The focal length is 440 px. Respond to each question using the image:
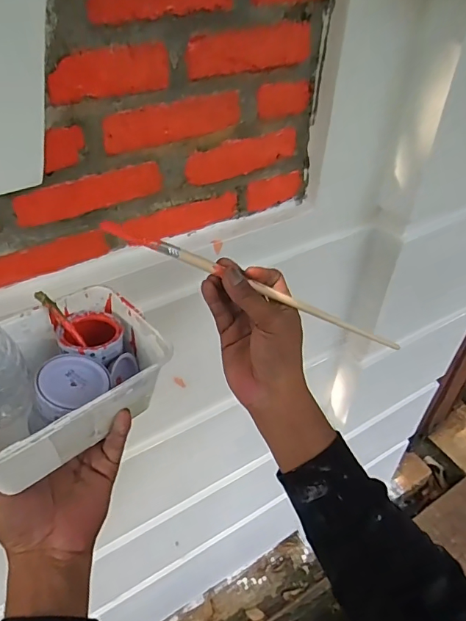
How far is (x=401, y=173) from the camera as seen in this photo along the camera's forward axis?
0.619 metres

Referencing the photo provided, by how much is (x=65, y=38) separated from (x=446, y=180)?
0.900 metres

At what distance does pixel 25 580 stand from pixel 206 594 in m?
1.240

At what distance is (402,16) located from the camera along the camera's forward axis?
512mm

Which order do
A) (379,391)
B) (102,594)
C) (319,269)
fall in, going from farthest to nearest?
(379,391), (102,594), (319,269)

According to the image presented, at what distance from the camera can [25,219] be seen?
0.445 m

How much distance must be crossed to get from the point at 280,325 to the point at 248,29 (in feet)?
0.983

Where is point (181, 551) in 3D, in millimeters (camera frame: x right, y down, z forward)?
(-122, 570, 1037)

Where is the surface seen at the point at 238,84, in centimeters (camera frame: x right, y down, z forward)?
(0.6, -24.3, 47.3)

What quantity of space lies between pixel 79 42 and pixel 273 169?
0.897ft

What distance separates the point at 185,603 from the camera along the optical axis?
4.414ft

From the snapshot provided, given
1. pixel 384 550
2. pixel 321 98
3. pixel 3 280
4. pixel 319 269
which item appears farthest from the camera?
pixel 319 269

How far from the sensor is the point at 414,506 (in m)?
1.537

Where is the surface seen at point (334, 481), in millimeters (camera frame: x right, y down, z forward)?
(88, 148, 379)

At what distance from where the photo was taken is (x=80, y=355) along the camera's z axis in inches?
14.53

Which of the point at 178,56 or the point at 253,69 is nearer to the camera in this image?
the point at 178,56

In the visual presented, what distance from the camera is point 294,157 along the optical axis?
57.7 centimetres

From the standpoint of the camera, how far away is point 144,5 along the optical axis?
37.6 centimetres

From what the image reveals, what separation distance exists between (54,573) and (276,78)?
0.521m

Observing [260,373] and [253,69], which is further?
[253,69]

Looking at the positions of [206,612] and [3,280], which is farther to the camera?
[206,612]

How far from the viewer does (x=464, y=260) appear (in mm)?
1018

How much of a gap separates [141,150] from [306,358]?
583 millimetres
